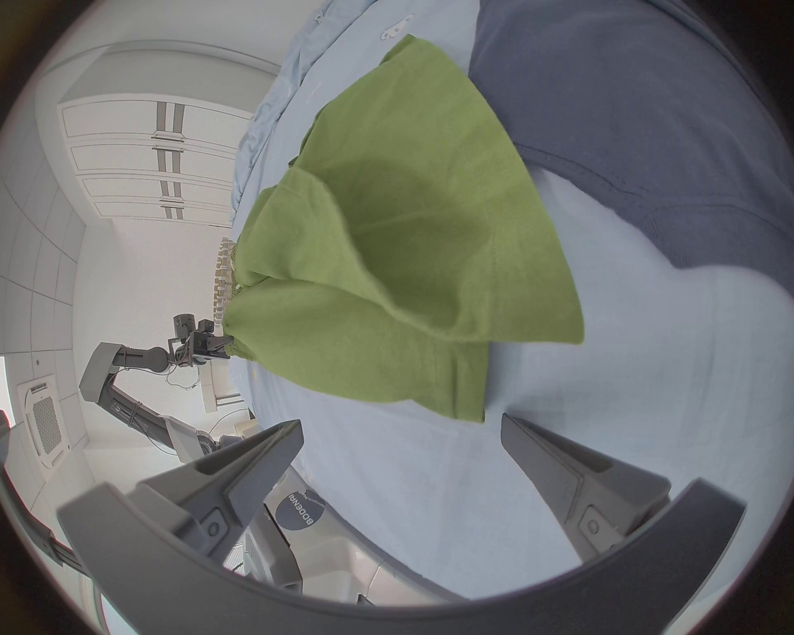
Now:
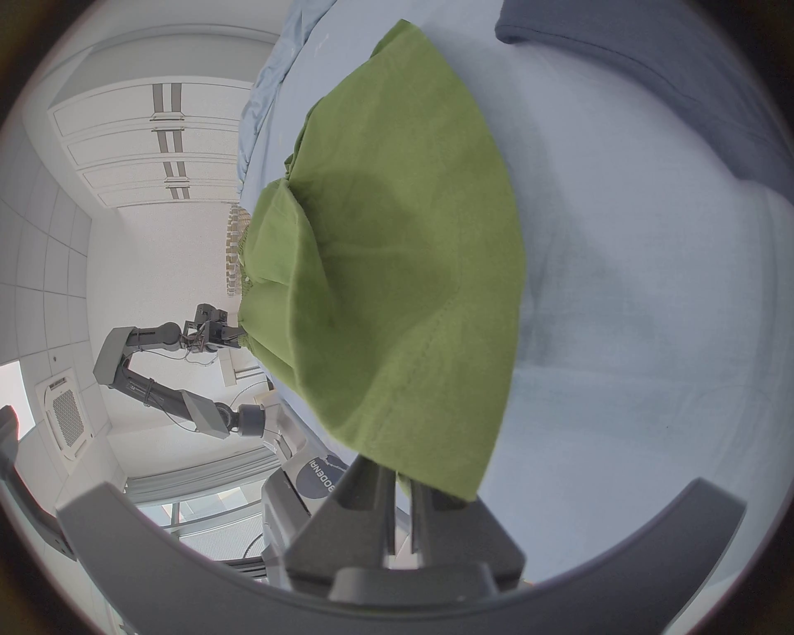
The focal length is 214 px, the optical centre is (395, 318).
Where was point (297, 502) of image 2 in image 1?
[277, 532]
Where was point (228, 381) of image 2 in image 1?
[209, 408]
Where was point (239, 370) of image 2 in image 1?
[220, 396]
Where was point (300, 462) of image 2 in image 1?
[279, 495]
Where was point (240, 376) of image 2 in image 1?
[221, 403]
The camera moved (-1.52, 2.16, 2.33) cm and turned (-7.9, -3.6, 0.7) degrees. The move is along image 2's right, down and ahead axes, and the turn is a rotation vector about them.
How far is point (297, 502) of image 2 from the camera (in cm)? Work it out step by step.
In image 1: (277, 532)
Lens distortion: too large to triangulate
Estimated depth ~ 20.5 cm
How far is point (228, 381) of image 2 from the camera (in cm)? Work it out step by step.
In image 1: (209, 408)
Lens distortion: too large to triangulate
Estimated depth ~ 259.0 cm
